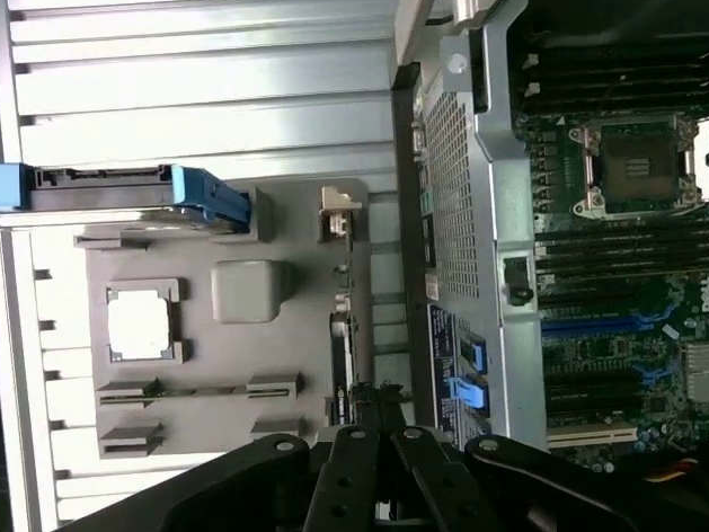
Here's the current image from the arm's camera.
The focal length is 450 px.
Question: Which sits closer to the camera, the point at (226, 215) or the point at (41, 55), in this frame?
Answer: point at (226, 215)

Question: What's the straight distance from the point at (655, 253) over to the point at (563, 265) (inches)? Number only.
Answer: 2.9

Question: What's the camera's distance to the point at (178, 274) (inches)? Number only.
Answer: 13.4

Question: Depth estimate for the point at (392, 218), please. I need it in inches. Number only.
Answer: 13.6

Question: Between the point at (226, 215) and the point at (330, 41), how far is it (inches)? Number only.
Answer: 7.1

